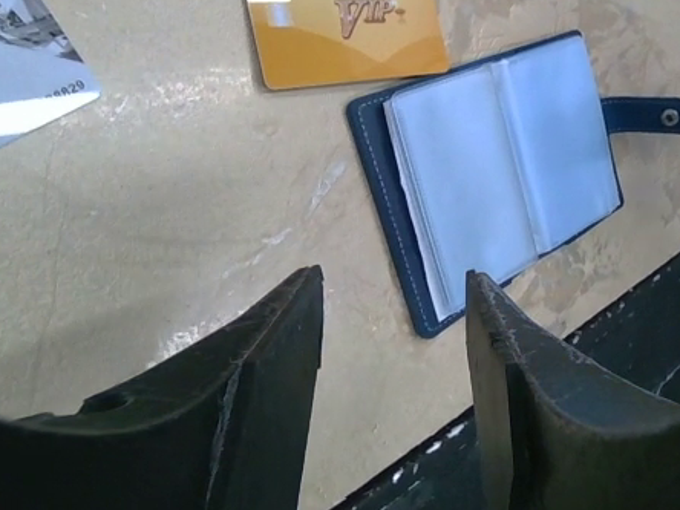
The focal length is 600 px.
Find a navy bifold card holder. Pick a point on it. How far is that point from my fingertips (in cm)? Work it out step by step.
Where the fingertips would meet: at (391, 283), depth: about 14.8 cm
Navy bifold card holder: at (487, 163), depth: about 26.6 cm
Ahead = object depth - fingertip depth = 26.6 - 14.8 = 11.8 cm
Right of the fingertips: about 3.6 cm
Down from the fingertips: about -3.4 cm
Straight-line distance = sqrt(ahead^2 + right^2 + down^2) = sqrt(11.8^2 + 3.6^2 + (-3.4)^2) = 12.8 cm
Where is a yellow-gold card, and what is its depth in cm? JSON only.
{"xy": [342, 14], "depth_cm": 22.9}
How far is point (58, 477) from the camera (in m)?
0.044
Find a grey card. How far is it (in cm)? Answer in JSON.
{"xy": [5, 72], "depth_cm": 16.0}
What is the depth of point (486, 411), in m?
0.099
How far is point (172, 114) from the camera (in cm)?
18.8
